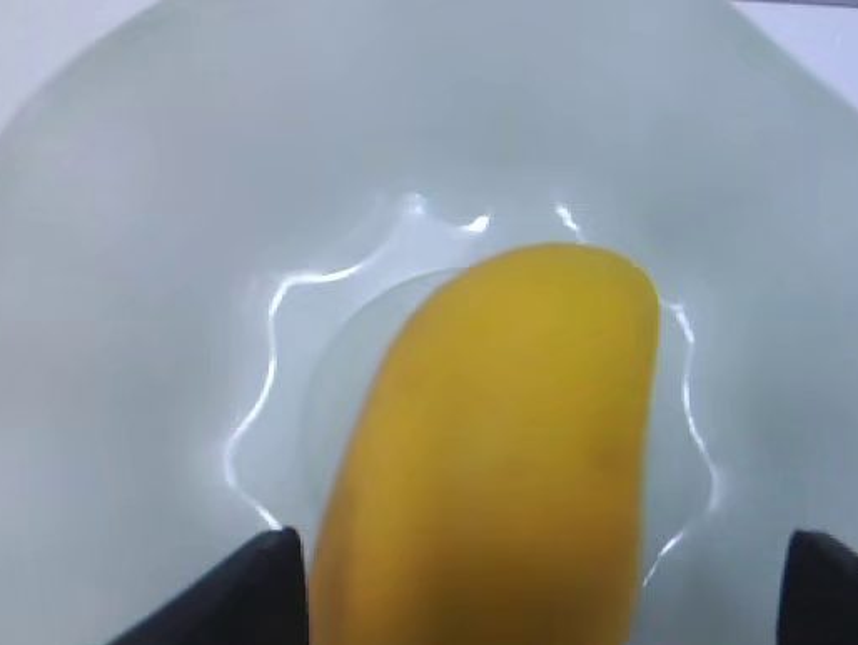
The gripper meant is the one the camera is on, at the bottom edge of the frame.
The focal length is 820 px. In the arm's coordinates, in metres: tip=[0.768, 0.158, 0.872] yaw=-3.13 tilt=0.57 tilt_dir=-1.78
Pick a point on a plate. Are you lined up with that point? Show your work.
Plate: pixel (231, 199)
Spot straight below the gripper: (486, 577)
Offset right in the picture ≈ -0.062 m
Offset up in the picture ≈ 0.086 m
Picture right, in the arm's axes = (cos(yaw), sin(yaw)) = (cos(-3.13), sin(-3.13)) = (-1.000, -0.012)
Picture up, in the arm's axes = (-sin(yaw), cos(yaw)) = (0.012, -1.000)
Move = offset right · picture right + offset up · picture up = -0.062 · (-1.000, -0.012) + 0.086 · (0.012, -1.000) = (0.063, -0.085) m
New position = tip + move = (0.768, 0.158) + (0.063, -0.085) = (0.831, 0.073) m
Distance to move = √(0.063² + (-0.085)²) = 0.106 m
Lined up (within 0.02 m)? 0.106 ≥ 0.02, so no
